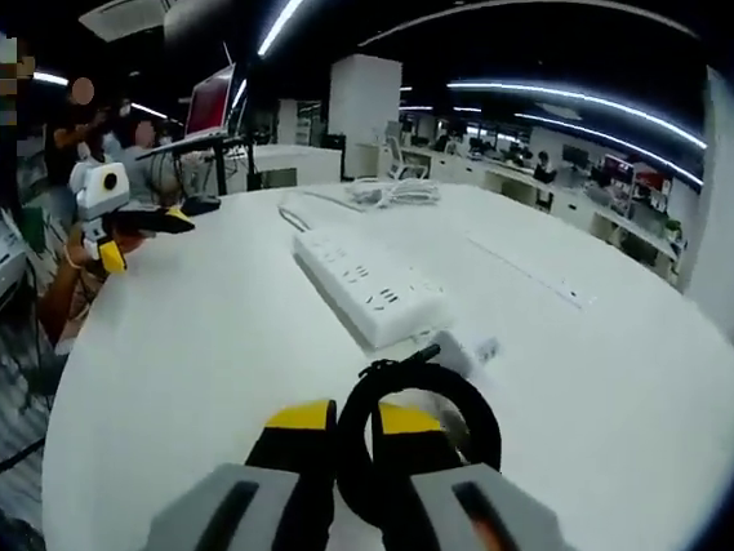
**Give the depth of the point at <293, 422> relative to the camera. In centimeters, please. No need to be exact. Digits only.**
9

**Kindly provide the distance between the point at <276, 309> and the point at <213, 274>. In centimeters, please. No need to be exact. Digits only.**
12

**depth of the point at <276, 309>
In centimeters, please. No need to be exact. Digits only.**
24

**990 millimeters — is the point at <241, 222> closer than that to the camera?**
Yes.

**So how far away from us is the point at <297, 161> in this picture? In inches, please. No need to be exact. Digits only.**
79

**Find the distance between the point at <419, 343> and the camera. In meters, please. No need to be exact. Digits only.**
0.21

